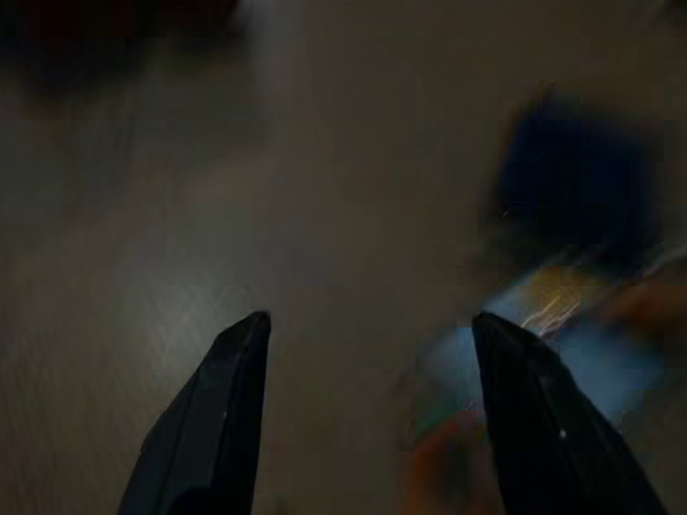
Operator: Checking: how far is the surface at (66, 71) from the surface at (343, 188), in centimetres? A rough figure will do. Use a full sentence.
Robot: The segment joining the surface at (66, 71) and the surface at (343, 188) has a length of 14 cm.
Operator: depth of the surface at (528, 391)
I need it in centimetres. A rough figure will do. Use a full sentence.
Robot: The depth of the surface at (528, 391) is 8 cm.
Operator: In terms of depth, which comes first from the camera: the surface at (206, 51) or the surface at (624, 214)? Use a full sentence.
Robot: The surface at (206, 51) and the surface at (624, 214) differ in depth, and the closer of them is the surface at (624, 214).
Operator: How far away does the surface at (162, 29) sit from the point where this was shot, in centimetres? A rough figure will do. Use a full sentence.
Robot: Along the camera's viewing axis, the surface at (162, 29) is 25 cm out.
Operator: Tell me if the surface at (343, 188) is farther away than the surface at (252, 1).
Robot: no
